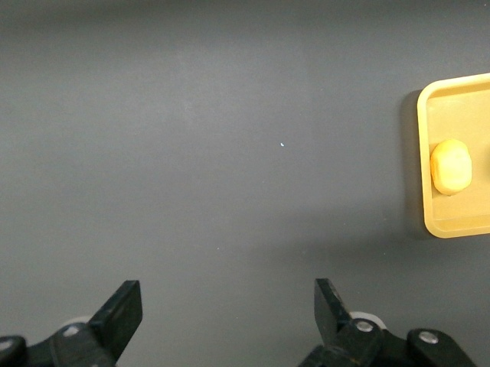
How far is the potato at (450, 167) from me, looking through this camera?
18.2 inches
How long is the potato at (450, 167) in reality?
3.6 inches
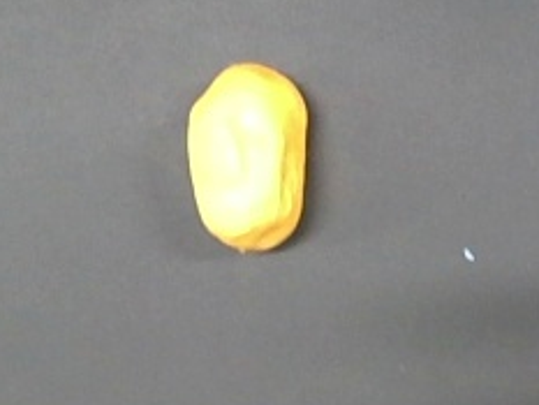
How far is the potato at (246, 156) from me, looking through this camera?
17.2 inches
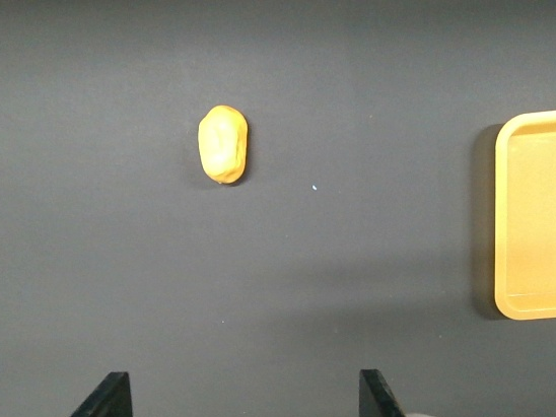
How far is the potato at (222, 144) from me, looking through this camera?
18.4 inches
